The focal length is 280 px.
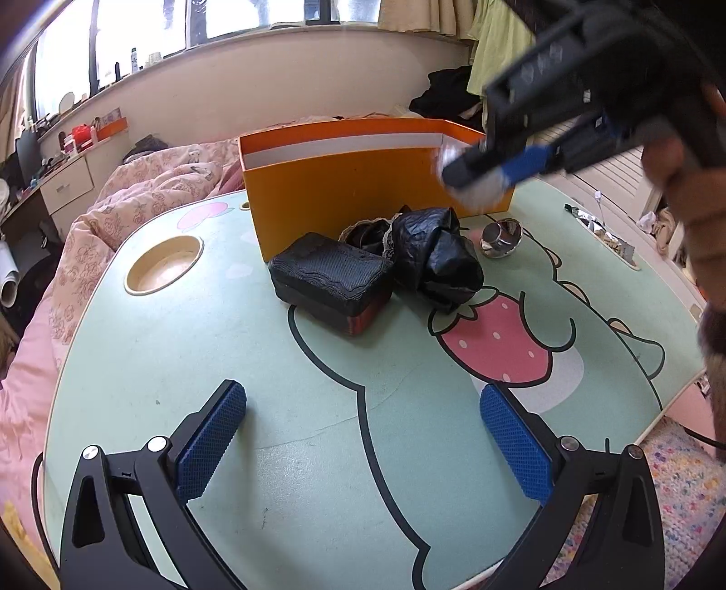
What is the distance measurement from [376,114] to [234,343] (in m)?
1.46

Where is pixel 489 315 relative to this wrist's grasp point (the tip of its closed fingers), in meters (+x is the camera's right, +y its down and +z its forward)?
(0.075, -0.029, 0.019)

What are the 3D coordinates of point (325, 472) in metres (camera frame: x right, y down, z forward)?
(-0.014, 0.064, 0.092)

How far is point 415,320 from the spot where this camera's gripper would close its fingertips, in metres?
0.04

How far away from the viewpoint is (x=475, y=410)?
10.9 centimetres

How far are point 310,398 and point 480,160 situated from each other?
0.468 ft

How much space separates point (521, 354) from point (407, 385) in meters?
0.07

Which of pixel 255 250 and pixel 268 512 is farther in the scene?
pixel 255 250

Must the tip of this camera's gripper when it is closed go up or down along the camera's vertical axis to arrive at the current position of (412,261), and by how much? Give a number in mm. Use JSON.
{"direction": "up", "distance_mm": 55}

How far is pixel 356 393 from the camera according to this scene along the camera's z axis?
11.7 centimetres

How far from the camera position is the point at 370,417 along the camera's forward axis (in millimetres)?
110

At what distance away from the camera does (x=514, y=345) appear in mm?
134

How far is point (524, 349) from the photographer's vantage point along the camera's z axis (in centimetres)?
13.2

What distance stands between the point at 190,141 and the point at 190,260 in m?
1.36

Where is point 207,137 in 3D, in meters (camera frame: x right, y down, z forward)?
(-0.765, -0.835, 1.060)

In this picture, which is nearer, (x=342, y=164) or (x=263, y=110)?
(x=342, y=164)

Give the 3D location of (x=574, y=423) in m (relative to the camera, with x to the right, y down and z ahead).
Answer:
(0.105, 0.059, 0.099)

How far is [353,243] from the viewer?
0.16 meters

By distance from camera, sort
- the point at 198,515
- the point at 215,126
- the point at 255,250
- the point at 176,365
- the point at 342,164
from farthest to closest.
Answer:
the point at 215,126
the point at 255,250
the point at 342,164
the point at 176,365
the point at 198,515

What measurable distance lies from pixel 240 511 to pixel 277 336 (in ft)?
0.29

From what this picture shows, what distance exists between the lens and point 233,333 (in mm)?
140

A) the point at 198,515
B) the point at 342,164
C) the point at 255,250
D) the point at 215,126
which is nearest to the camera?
the point at 198,515

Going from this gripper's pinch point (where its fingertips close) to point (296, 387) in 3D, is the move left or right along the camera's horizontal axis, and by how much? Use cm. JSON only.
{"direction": "left", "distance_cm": 2.9}

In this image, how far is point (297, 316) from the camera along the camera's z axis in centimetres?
14.9

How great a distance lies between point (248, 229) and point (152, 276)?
93mm

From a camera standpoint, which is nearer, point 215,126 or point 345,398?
point 345,398

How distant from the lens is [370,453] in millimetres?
98
